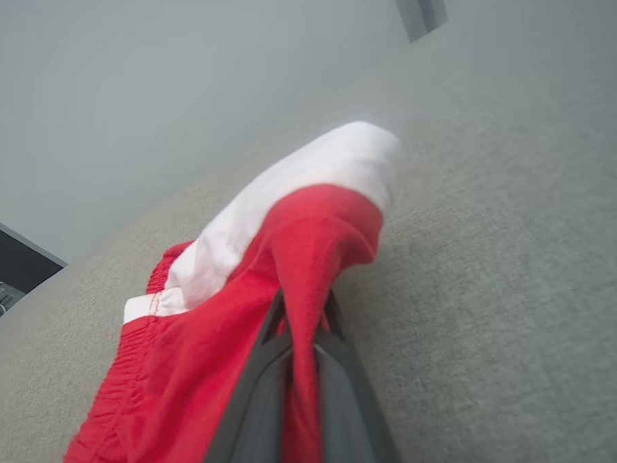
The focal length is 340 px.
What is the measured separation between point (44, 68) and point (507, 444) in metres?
0.732

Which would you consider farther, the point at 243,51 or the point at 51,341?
the point at 243,51

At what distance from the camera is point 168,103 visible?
1.936ft

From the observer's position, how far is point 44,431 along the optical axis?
226 millimetres

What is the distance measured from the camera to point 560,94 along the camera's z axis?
187 millimetres

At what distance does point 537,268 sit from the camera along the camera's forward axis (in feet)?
0.439

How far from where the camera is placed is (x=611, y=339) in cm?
10.9

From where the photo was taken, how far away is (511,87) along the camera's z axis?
8.34 inches

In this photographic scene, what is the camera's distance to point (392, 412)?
12.7 centimetres

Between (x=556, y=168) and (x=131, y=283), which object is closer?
(x=556, y=168)

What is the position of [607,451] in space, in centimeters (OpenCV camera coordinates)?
(8.5, 6.3, 9.4)

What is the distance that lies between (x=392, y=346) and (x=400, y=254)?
4.6cm

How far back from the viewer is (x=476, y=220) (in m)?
0.160

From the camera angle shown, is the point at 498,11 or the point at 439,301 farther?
the point at 498,11

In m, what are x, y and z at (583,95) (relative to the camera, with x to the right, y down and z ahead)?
(0.146, -0.072, 0.179)

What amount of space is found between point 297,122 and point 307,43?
29.6 cm

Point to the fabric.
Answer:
(245, 344)

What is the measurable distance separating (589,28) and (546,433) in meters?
0.248
